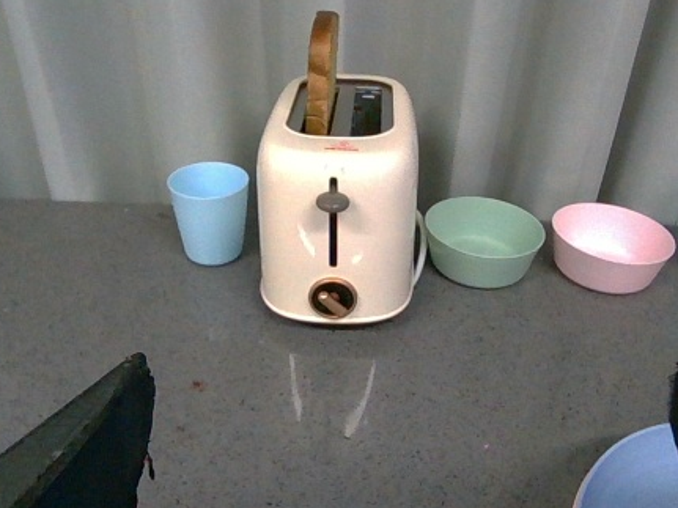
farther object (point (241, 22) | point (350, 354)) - Point (241, 22).
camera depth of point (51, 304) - 57.4 centimeters.
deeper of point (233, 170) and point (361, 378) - Point (233, 170).
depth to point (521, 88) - 66.9 centimeters.
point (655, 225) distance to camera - 63.4 centimeters.
